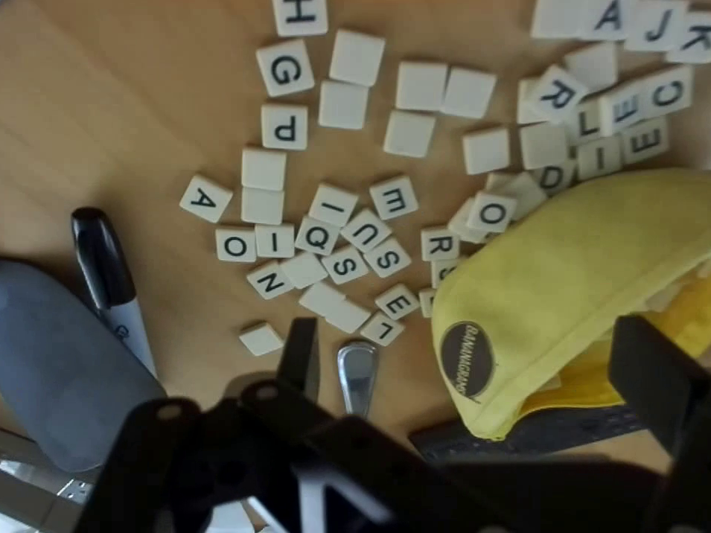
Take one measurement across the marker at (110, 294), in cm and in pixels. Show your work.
Real size: about 2.1 cm
Opposite edges: (92, 302), (134, 286)
Size in pixels = sqrt((134 - 92)^2 + (302 - 286)^2) = 45 px
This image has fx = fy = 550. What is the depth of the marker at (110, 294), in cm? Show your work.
Distance = focal length * real size / size in pixels = 550 * 2.1 / 45 = 25.7 cm
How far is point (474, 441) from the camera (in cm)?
34.2
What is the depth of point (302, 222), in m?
0.26
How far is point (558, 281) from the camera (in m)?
0.24
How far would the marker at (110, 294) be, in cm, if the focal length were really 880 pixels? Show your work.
Distance = focal length * real size / size in pixels = 880 * 2.1 / 45 = 41.1 cm
